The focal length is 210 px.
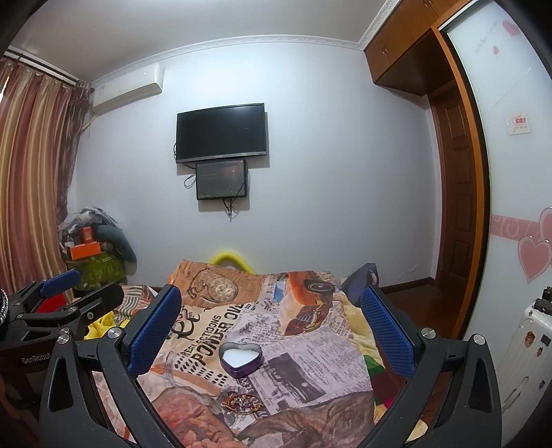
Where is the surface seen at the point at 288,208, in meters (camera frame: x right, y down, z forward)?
(0.154, -0.154, 1.666)

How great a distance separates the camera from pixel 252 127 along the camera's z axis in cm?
151.7

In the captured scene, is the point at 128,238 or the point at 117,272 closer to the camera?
the point at 117,272

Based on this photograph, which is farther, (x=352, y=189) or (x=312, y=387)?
(x=352, y=189)

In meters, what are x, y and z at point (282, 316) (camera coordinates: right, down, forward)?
(0.042, 0.280, 0.634)

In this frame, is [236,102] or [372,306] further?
[236,102]

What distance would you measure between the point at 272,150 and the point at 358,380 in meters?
1.590

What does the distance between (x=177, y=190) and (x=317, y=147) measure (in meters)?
1.200

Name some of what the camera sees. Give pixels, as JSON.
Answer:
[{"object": "white suitcase", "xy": [524, 352]}]

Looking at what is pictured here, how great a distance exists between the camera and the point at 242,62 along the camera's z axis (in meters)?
1.489

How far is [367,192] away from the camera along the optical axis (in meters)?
1.659

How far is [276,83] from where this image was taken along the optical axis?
60.10 inches

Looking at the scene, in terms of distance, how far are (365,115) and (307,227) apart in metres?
1.148

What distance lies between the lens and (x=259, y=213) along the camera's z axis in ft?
5.472

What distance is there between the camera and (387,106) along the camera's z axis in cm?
155.7

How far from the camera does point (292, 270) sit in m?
1.729

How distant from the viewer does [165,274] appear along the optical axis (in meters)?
1.715

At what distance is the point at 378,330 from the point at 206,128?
5.694 ft
